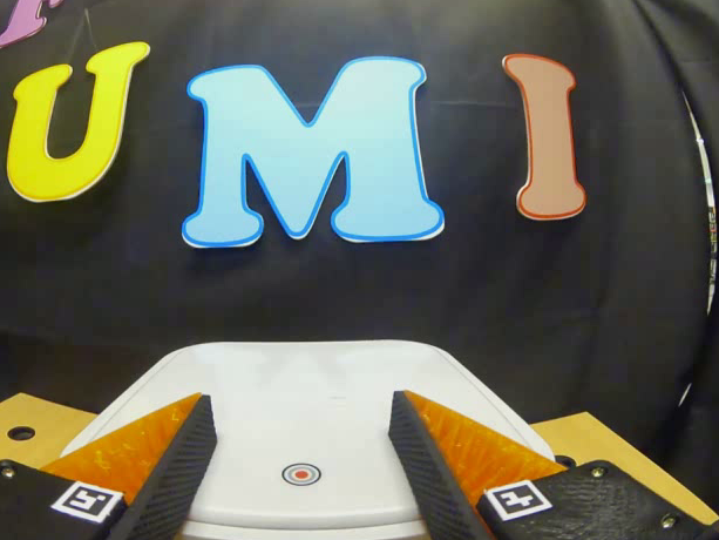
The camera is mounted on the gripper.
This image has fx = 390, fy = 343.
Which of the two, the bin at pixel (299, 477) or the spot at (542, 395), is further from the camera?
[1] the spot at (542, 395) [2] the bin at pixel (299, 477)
[1]
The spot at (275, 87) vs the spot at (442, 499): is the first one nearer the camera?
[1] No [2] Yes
[1]
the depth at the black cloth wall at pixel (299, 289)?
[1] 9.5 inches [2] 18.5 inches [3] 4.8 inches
[2]
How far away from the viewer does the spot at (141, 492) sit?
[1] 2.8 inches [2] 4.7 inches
[1]
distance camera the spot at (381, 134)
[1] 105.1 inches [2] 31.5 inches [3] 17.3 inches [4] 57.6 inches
[3]
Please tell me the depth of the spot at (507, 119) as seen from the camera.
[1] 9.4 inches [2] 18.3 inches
[2]
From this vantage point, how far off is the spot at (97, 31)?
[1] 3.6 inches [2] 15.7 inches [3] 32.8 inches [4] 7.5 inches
[2]
